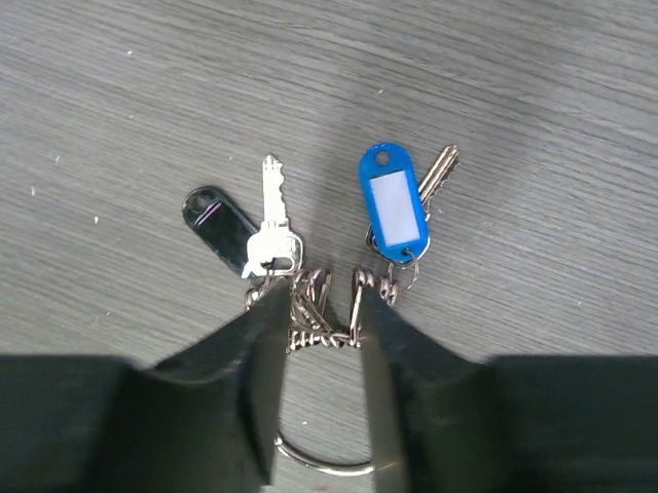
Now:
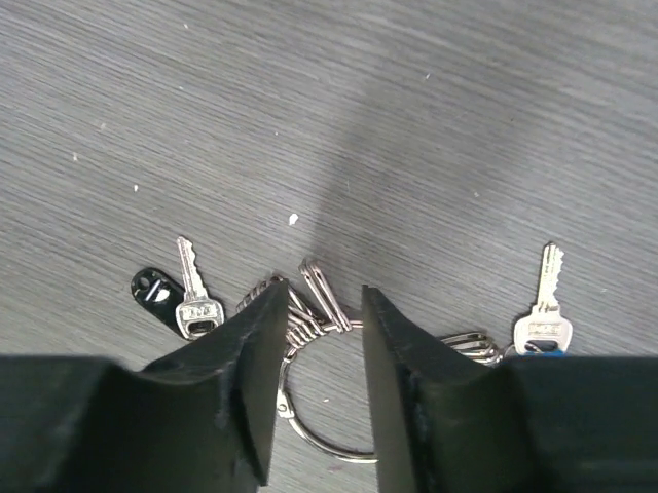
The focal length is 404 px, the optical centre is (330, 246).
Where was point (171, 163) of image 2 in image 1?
[129, 194]
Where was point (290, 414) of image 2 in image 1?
hidden
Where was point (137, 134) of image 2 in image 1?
[92, 165]
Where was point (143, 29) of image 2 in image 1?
[88, 58]
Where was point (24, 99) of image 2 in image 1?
out of view
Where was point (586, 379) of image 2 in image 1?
on the gripper
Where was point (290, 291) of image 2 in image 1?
hidden
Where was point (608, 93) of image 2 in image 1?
[570, 100]
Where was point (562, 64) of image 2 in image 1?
[521, 71]
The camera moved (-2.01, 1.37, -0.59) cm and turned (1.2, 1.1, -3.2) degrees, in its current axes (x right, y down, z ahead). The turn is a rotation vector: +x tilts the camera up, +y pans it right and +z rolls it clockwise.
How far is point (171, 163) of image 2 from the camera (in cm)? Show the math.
Same point in image 1: (129, 194)
Lens distortion: small
With the camera's turn undone = (129, 194) rotated by (-1.2, -1.1, 3.2) degrees = (123, 191)
Disparity in x = 123 - 171 = -48 px
Pixels from centre = 123 - 330 = -207 px
Depth = (focal length * move right - pixels from centre * move ahead) / disparity = (404 * (-2.01) - (-207) * (-0.59)) / (-48) = (-812.04 - 122.13) / (-48) = -934.17 / (-48) = 19.5 cm
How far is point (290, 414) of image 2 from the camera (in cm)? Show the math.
Same point in image 1: hidden, so can't triangulate
Depth ~ 21.2 cm
